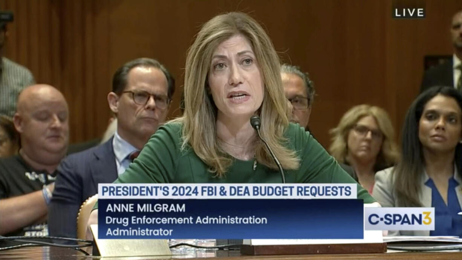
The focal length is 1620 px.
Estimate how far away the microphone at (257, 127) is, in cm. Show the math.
Opposite edges: (252, 116), (283, 183)
Physical size across the line of sight: about 19.7 cm
Apparent size = sqrt((283 - 252)^2 + (183 - 116)^2) = 74 px
Depth = focal length * physical size / apparent size = 1620 * 19.7 / 74 = 431.3 cm
